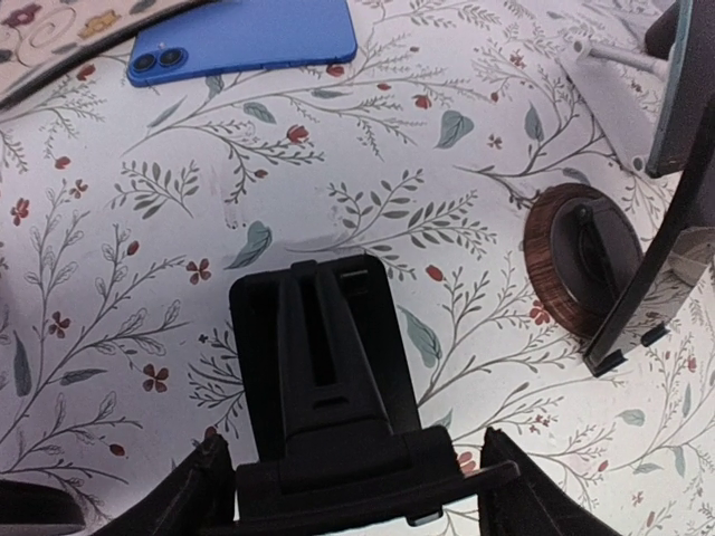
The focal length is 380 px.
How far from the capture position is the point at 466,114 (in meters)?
0.212

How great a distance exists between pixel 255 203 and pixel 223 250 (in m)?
0.028

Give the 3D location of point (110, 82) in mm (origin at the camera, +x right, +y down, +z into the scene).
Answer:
(-158, -117, 194)

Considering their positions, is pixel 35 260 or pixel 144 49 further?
pixel 144 49

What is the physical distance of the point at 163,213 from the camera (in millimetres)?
174

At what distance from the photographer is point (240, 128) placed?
0.630 ft

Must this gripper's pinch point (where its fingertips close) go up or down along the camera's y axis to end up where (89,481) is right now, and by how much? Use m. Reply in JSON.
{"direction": "down", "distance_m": 0.054}

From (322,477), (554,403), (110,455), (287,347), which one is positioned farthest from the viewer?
(554,403)

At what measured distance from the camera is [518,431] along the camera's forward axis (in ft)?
0.537

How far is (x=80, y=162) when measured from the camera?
0.580 ft

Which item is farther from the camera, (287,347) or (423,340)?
(423,340)

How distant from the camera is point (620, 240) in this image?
0.178 metres

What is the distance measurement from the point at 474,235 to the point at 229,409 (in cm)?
14.5

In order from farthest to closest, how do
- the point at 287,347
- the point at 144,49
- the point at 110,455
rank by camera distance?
the point at 144,49 > the point at 110,455 > the point at 287,347

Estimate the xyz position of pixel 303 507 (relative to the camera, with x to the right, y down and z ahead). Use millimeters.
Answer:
(-10, 48, 64)

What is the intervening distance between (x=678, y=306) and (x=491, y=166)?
13.6 cm

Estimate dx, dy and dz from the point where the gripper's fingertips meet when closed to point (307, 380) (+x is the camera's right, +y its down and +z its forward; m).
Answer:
(-0.012, -0.021, 0.002)

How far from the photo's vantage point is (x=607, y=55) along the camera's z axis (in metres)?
0.213

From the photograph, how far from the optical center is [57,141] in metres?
0.179

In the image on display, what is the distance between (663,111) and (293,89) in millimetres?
226

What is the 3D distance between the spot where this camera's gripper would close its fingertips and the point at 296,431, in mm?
22

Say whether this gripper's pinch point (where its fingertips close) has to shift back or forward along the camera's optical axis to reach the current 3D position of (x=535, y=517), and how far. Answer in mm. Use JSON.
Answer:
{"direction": "back", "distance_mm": 38}

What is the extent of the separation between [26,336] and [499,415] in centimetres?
24.6

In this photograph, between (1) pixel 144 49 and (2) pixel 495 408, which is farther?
(1) pixel 144 49

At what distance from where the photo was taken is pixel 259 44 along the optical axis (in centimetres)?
20.4

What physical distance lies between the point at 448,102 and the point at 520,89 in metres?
0.061

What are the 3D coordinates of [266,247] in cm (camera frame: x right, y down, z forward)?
(-4.1, -0.7, 17.6)
